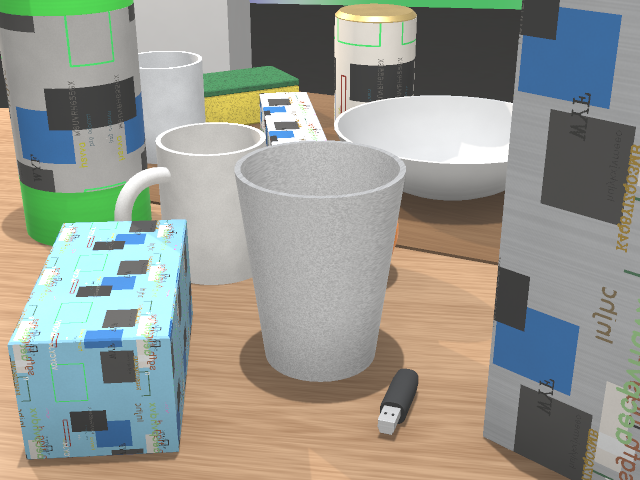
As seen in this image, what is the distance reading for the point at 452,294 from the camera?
0.55 m

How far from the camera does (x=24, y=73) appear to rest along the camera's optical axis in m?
0.56

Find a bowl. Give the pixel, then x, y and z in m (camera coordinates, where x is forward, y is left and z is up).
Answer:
[438, 141], at (0.769, -0.102, 0.085)

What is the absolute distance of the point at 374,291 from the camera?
0.44m

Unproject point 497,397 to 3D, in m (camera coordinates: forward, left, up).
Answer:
(0.401, -0.080, -0.071)

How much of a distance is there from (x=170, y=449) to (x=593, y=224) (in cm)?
20.9

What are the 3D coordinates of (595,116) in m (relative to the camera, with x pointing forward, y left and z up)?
(0.328, -0.101, 0.045)

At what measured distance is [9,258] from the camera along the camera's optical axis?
592mm

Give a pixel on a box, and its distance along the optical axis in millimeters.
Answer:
[106, 342], 379 millimeters

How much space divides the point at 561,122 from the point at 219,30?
1.72 metres

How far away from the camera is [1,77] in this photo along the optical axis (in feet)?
11.73

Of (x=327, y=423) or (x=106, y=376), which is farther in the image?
(x=327, y=423)

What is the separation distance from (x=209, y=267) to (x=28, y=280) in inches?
4.57

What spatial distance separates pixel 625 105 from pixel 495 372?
13.6 centimetres

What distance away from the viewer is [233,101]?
0.84 metres

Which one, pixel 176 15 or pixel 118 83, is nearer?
pixel 118 83

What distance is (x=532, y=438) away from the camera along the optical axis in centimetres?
39.5

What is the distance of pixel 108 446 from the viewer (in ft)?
1.31
